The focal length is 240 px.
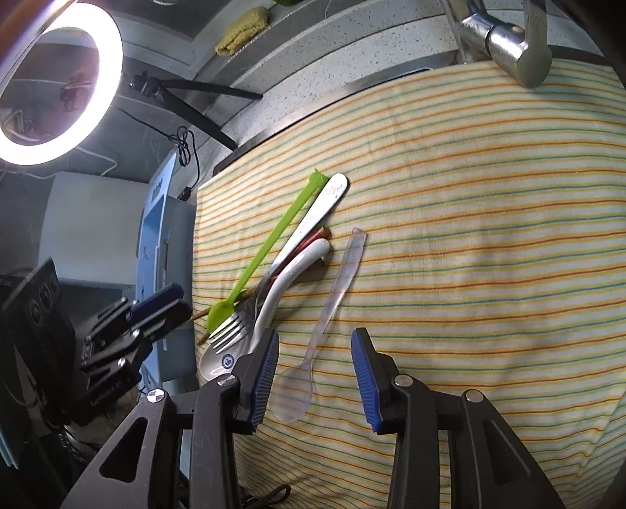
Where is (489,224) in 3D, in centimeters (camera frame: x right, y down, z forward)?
(9.2, -2.5, 10.2)

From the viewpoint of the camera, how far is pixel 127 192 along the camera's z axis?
48.6cm

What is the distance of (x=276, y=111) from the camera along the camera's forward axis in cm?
28.2

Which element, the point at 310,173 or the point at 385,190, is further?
the point at 310,173

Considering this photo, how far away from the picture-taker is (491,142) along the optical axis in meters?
0.10

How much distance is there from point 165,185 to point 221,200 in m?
0.10

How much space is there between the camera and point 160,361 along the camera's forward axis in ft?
0.82

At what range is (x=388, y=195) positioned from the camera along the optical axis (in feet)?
0.46

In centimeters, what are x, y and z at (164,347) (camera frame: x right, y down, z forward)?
(-19.3, 9.7, 25.8)

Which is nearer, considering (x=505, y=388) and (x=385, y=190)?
(x=505, y=388)

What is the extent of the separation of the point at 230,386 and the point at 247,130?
0.36 metres

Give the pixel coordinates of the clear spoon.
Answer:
(336,289)

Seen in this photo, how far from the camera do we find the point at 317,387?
6.41 inches

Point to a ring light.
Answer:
(58, 86)

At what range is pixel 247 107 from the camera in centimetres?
33.2

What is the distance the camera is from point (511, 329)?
0.294 feet

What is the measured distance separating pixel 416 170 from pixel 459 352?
0.11 m

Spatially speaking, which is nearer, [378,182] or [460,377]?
[460,377]

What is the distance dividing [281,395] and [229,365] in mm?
61
